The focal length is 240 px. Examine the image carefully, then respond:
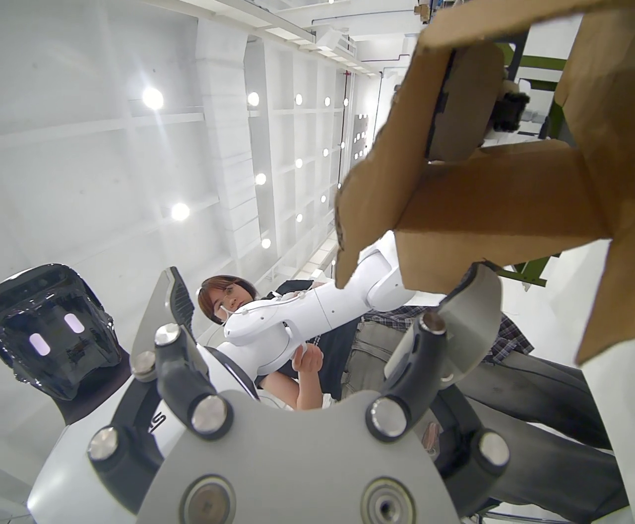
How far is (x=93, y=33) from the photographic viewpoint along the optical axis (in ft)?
8.450

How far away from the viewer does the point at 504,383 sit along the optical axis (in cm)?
55.0

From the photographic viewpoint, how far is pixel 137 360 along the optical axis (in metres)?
0.077

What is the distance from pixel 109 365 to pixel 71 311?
0.360 feet

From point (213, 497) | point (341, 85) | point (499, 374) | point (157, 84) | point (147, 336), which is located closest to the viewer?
point (213, 497)

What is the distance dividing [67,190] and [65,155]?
0.430 meters

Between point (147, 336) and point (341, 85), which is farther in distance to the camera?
point (341, 85)

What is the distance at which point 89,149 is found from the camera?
9.470 ft

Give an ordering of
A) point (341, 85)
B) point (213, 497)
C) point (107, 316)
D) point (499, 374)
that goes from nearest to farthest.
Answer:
1. point (213, 497)
2. point (107, 316)
3. point (499, 374)
4. point (341, 85)

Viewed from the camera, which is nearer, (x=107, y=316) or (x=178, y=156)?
(x=107, y=316)

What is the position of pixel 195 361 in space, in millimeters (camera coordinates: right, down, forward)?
(-38, 37, 75)

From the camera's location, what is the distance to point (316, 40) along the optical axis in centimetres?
442.4

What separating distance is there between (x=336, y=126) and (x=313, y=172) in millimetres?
1589

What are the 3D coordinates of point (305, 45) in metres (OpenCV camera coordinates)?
(-0.124, -4.033, 4.586)

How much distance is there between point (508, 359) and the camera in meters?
0.555

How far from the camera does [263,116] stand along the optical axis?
463.6cm

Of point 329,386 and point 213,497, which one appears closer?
point 213,497

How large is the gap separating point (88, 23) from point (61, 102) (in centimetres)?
104.1

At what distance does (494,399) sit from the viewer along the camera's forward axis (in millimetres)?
555

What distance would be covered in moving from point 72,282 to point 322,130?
6.546 meters

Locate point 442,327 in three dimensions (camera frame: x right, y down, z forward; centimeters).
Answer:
(4.2, 2.5, 7.3)

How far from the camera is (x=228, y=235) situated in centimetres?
470.6

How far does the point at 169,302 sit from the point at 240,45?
5374 millimetres
